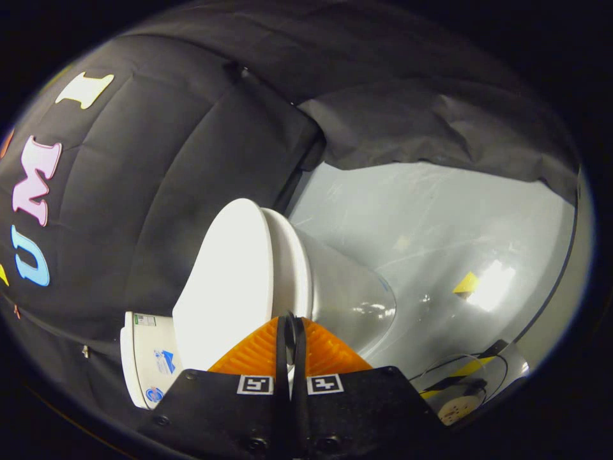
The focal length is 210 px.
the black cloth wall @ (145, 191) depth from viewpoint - 48 centimeters.
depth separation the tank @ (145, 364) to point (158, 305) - 44 centimeters.
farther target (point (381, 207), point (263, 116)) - Point (263, 116).
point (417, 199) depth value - 40 centimeters.
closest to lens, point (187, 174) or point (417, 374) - Point (417, 374).
